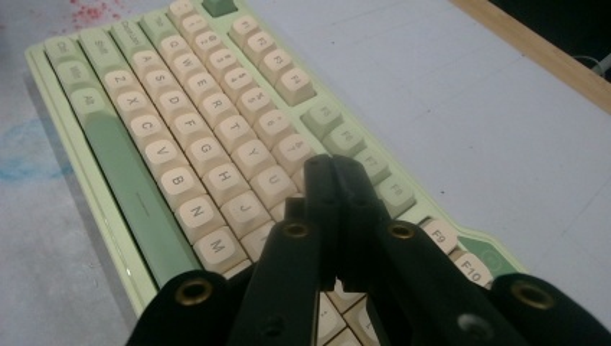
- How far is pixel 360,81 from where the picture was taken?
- Roughly 24.9 centimetres from the viewpoint.
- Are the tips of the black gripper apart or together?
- Together, or nearly so
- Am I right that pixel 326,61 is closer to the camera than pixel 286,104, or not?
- No.
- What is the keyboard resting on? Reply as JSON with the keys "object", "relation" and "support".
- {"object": "keyboard", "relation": "on", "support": "light grey surface"}
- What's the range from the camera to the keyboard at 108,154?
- Looks like 15.0 centimetres.
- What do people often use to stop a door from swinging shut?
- A doorstop
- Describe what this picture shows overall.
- A keyboard with cream and green keys lies at an angle on a light grey surface that has some red and blue marks. A black gripper reaches in from the bottom and hides part of the keys. A wooden-looking edge and a dark area can be seen at the top right.
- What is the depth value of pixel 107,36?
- It's roughly 19.0 centimetres from the lens.
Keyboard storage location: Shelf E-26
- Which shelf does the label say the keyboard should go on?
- The keyboard should go on shelf E-26.
